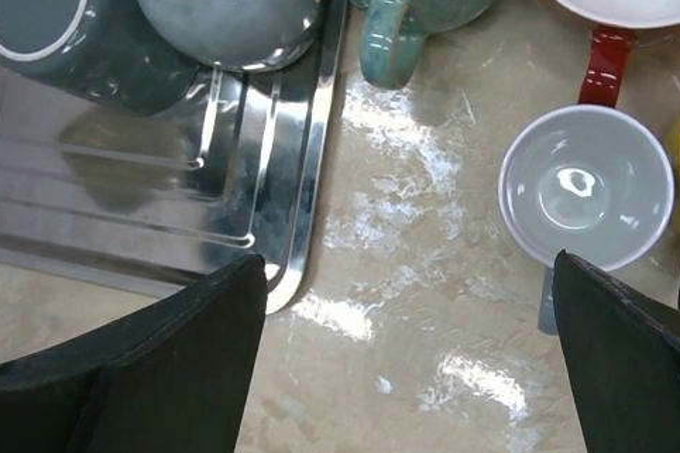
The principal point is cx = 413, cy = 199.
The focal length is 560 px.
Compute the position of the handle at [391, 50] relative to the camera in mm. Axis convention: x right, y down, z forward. (-11, -72, 267)
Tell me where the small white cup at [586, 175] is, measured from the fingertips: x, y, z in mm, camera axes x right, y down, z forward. (88, -30, 129)
